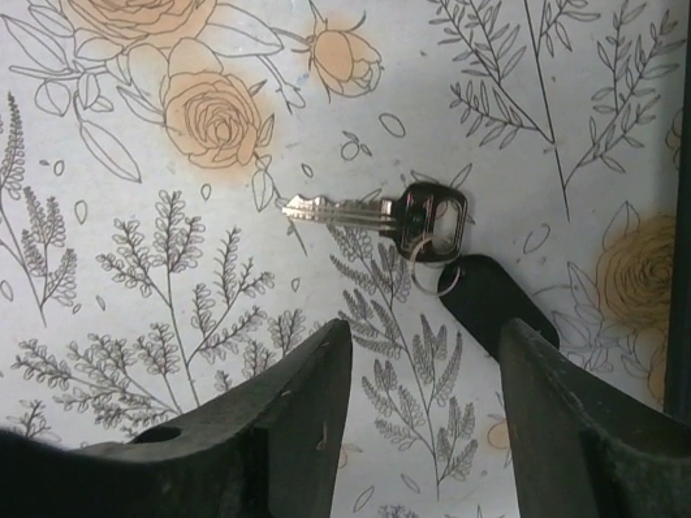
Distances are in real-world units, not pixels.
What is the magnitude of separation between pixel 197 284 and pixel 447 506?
122mm

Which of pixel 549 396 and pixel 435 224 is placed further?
pixel 435 224

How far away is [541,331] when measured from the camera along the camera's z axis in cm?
17.4

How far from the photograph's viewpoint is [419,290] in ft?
0.573

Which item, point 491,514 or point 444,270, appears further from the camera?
point 491,514

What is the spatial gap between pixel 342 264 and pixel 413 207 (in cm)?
2.8

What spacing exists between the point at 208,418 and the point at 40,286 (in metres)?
0.122

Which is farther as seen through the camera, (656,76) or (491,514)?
(491,514)

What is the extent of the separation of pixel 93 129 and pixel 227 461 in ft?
0.423

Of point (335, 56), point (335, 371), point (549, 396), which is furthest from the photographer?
point (335, 56)

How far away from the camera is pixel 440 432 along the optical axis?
195mm

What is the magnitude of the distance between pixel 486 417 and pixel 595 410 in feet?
0.383

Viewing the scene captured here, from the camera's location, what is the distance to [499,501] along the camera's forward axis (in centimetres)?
20.5

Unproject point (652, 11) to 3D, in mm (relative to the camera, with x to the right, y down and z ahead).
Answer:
(81, -66, 139)

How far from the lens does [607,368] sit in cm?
18.0

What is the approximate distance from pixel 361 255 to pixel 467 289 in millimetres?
34

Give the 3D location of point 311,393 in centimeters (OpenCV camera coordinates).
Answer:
(-0.6, 2.4, 10.2)

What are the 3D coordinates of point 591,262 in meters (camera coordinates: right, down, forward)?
(0.077, 0.001, 0.166)

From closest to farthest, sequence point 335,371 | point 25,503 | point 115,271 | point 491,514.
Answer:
1. point 25,503
2. point 335,371
3. point 115,271
4. point 491,514

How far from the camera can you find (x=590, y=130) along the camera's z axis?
152 millimetres

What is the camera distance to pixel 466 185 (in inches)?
6.34

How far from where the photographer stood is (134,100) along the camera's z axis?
0.526 feet

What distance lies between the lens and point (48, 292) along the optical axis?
18.5cm
